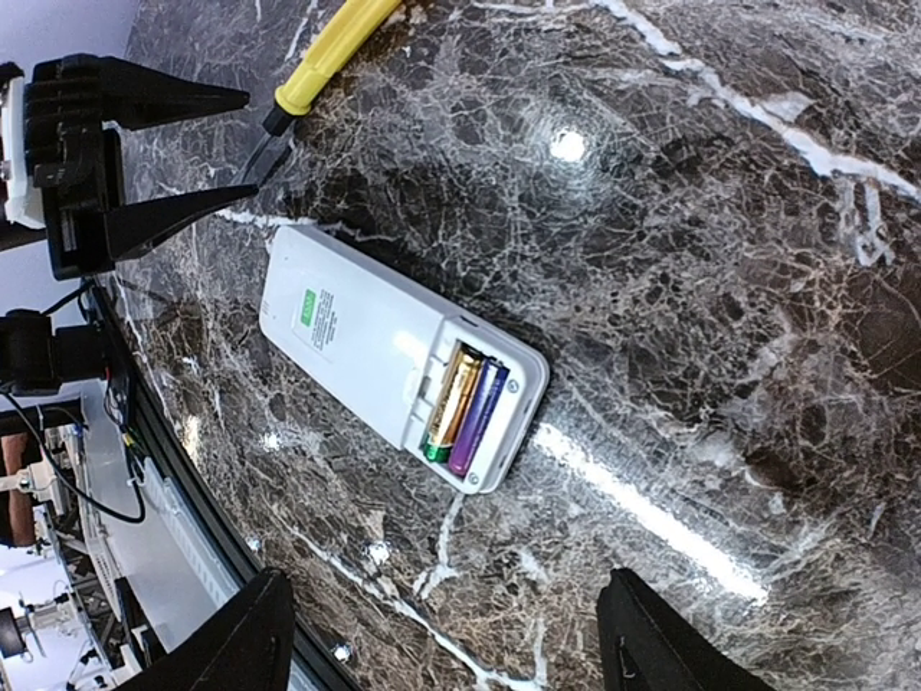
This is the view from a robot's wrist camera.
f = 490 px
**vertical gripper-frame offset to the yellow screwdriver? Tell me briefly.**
13.5cm up relative to the gripper axis.

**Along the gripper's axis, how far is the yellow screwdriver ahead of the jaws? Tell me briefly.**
Close to 14.7cm.

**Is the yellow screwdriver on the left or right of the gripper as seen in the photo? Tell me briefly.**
Left for the yellow screwdriver.

